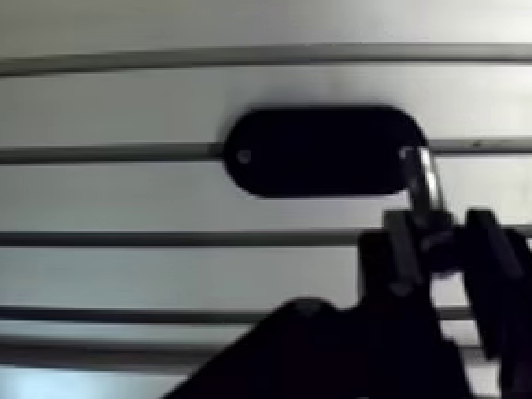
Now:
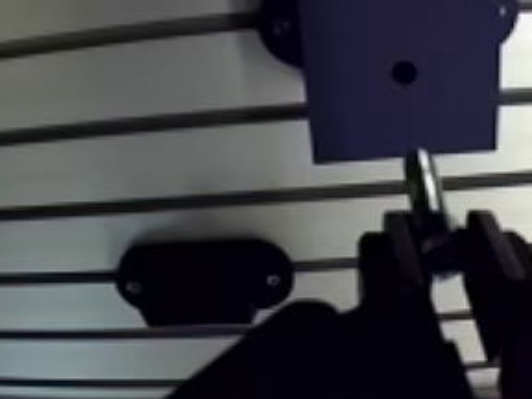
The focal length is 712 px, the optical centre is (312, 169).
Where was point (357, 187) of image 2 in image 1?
[504, 49]
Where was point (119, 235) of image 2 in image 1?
[233, 98]
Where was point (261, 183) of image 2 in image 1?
[403, 37]
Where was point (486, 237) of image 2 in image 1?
on the gripper
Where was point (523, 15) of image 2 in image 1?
out of view
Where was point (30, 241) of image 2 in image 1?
[126, 101]
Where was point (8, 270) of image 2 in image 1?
[88, 143]
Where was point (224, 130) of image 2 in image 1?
out of view
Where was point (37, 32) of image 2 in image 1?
out of view
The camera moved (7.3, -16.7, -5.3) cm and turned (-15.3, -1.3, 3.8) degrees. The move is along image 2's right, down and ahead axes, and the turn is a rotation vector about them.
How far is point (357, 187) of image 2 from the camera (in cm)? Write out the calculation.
Same point in image 1: (504, 49)
Lens distortion: too large to triangulate
Depth ≈ 37.9 cm
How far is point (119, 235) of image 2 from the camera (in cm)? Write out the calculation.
Same point in image 1: (233, 98)
Lens distortion: too large to triangulate
Depth ≈ 39.4 cm
